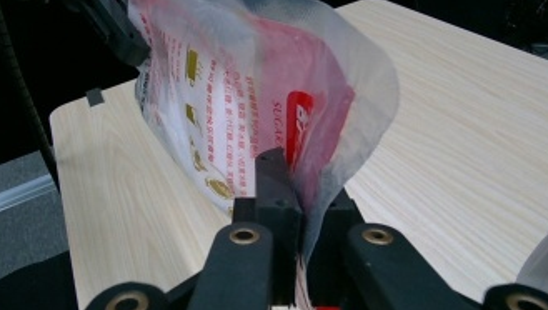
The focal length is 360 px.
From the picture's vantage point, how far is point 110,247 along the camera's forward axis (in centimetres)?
32.2

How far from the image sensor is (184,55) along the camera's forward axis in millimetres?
164

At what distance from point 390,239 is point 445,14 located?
65.11 inches

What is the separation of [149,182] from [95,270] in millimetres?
104

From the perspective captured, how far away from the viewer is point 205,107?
0.538ft

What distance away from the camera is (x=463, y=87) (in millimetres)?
449

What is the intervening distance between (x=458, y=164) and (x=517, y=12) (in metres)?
1.528

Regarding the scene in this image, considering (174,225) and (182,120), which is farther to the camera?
(174,225)

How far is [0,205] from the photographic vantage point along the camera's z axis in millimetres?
1191

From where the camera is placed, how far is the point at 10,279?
0.396m

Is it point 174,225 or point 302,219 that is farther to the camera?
point 174,225

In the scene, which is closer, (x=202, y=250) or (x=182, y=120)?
(x=182, y=120)

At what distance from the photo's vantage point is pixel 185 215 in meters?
0.342

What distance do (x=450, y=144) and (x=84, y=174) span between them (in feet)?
1.302

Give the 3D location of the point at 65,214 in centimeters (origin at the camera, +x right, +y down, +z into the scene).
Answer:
(-21.2, 6.0, 35.7)

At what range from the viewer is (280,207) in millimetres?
80

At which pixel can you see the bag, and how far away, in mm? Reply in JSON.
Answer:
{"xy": [255, 82], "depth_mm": 127}

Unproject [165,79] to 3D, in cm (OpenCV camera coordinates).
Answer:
(-5.5, -3.9, 18.2)
